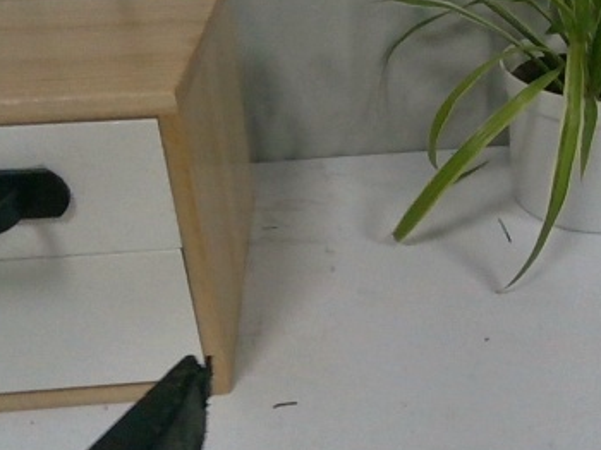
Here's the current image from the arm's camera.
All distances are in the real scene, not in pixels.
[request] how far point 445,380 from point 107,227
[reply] 237 mm.
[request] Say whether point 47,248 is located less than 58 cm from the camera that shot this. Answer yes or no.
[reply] Yes.
